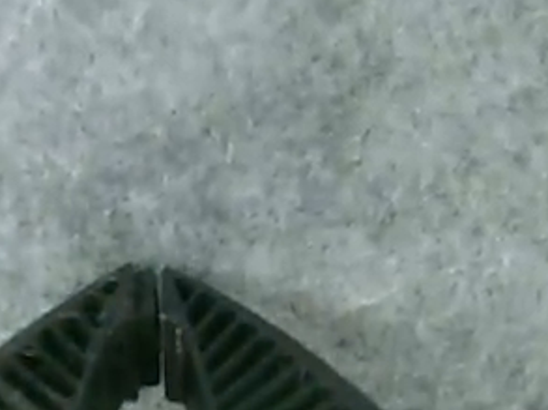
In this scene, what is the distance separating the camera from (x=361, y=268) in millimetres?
127

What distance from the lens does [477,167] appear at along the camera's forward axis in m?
0.127

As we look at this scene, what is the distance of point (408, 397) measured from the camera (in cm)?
13.3

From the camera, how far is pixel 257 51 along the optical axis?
117 mm

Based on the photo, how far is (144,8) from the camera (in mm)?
113

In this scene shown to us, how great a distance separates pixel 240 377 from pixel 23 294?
0.034 m

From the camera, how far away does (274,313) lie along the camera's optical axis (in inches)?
4.97

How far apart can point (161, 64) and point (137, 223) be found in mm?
23

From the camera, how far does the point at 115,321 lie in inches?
4.34

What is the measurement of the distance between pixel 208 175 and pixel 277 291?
0.020 m

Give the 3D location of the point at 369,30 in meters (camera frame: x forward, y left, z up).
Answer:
(0.120, -0.013, 0.024)

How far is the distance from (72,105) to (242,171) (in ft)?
0.084

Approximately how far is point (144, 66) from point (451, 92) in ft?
0.145

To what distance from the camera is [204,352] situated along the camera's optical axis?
0.109 metres

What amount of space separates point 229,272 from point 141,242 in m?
0.014

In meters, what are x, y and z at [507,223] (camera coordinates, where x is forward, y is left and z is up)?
(0.130, -0.035, -0.003)

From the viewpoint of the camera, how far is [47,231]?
4.61 inches

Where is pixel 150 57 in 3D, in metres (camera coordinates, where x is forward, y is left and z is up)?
(0.115, 0.017, 0.020)
